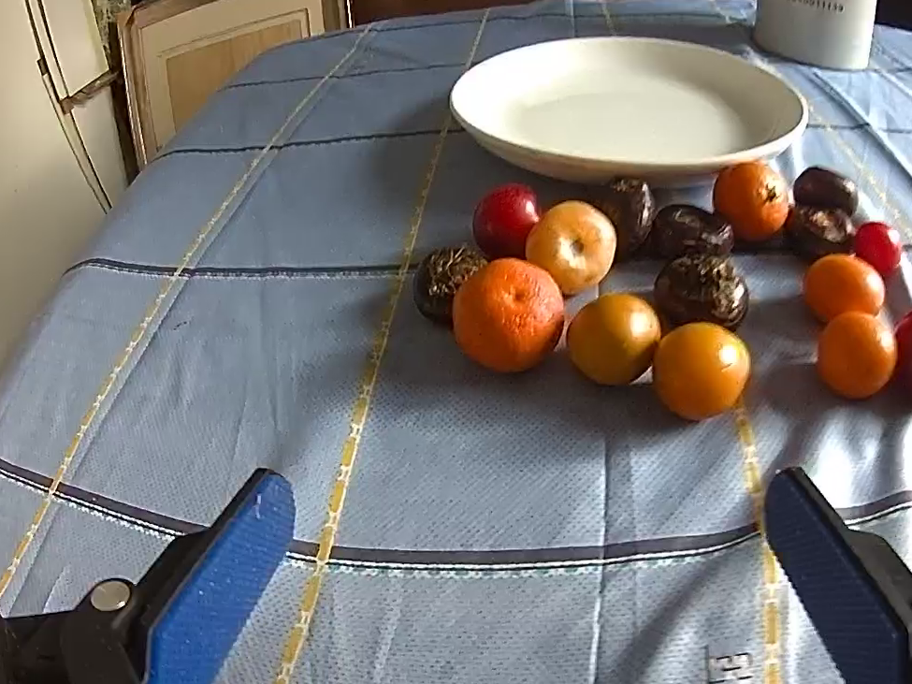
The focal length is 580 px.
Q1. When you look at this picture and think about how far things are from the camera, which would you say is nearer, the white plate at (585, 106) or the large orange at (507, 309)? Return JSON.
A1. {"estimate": "large orange"}

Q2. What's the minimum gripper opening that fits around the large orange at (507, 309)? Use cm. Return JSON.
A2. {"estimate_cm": 4.7}

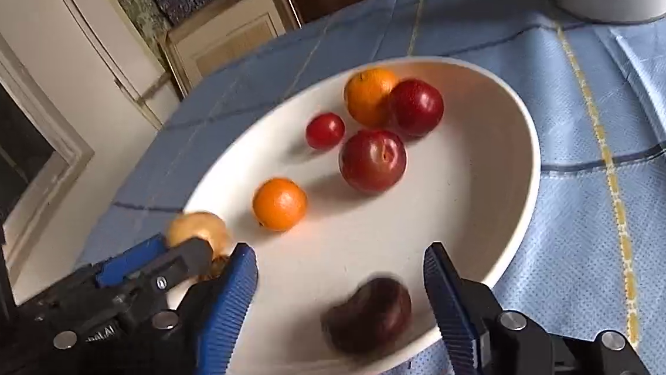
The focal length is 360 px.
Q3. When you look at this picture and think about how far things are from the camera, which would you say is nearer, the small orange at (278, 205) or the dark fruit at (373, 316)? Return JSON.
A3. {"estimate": "dark fruit"}

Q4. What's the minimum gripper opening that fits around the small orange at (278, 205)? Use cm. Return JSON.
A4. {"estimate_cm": 3.6}

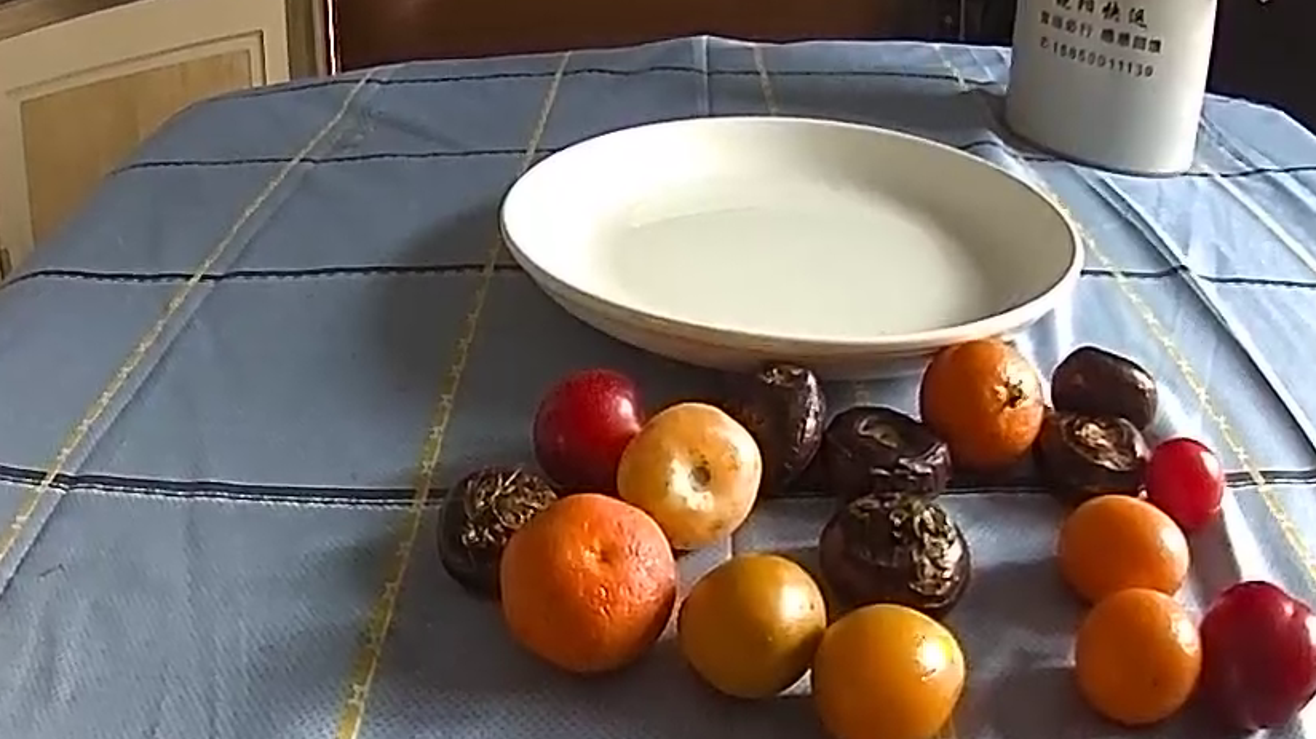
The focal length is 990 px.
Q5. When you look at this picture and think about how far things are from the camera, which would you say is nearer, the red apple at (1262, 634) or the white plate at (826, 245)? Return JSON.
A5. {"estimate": "red apple"}

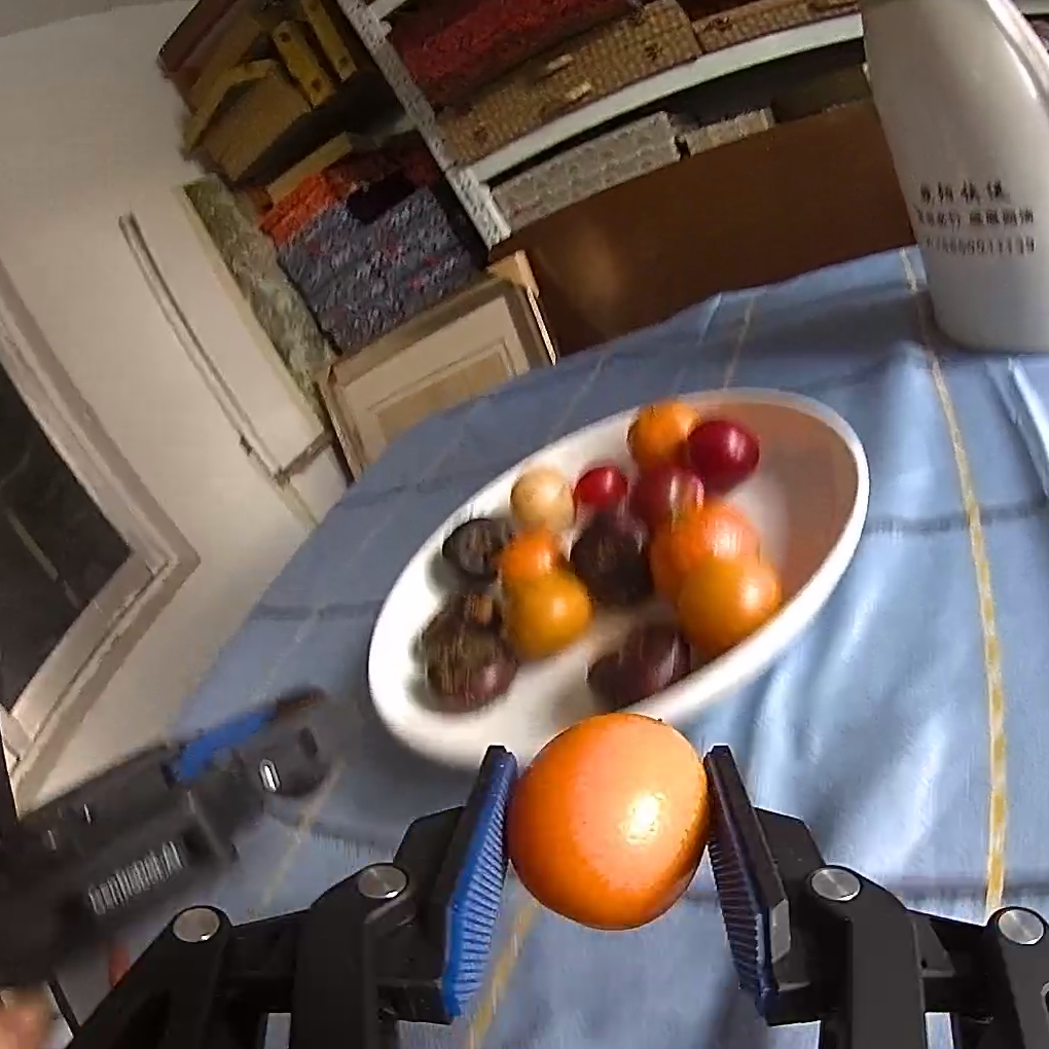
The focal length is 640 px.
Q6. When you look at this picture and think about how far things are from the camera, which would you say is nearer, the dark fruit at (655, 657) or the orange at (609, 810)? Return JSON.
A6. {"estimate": "orange"}

